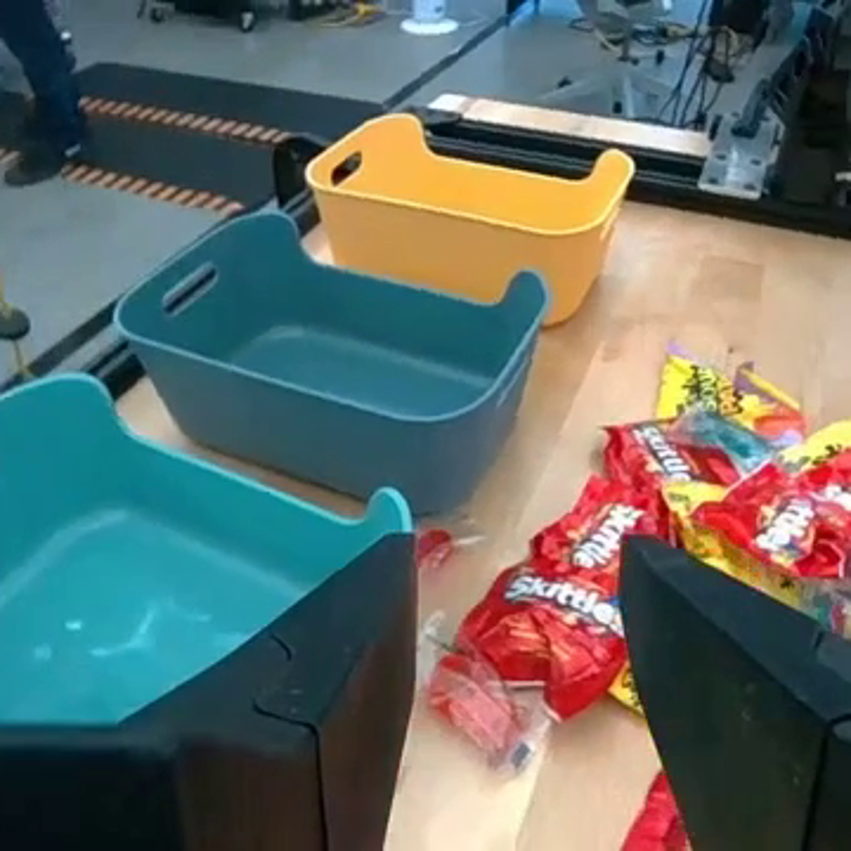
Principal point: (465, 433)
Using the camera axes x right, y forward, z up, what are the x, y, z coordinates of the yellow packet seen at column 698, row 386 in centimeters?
(13.7, 44.9, 2.7)
